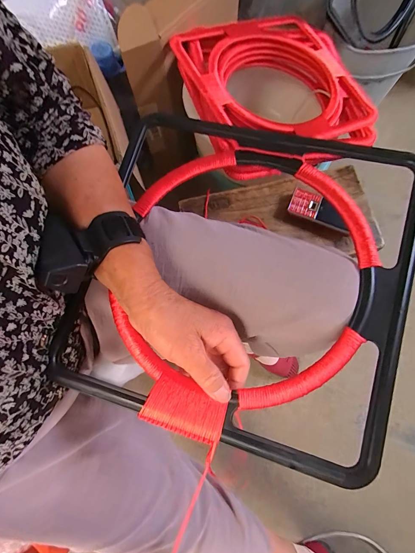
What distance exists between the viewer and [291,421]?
0.717m

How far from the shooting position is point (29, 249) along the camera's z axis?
0.670 feet

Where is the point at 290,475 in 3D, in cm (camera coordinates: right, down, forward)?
(21.9, 53.3, 67.7)

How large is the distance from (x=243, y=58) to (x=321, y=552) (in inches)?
45.60

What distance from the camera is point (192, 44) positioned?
0.605 m

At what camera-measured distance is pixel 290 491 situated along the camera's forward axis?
65.6 cm

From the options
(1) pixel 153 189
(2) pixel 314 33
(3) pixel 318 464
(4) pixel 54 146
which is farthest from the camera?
(2) pixel 314 33

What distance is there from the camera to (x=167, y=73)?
2.116ft

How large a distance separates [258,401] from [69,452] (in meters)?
0.243

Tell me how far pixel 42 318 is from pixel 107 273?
6.9 centimetres

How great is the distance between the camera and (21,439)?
0.253 metres

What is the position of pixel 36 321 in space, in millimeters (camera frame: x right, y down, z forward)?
(-152, 41, 233)

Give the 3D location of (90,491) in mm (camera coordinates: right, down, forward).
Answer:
(-154, 284, 327)

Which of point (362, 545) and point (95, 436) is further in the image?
point (362, 545)

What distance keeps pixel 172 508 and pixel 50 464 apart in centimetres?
20.7

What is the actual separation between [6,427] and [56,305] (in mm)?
121

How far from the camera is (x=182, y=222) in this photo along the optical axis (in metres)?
0.306

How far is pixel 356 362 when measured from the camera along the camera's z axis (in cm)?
72.8

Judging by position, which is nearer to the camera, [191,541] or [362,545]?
[191,541]

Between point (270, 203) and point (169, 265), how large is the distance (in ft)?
1.097

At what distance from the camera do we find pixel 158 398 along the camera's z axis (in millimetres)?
248

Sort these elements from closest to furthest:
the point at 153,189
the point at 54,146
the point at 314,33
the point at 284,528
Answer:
the point at 54,146 < the point at 153,189 < the point at 284,528 < the point at 314,33

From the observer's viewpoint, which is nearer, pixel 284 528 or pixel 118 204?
pixel 118 204
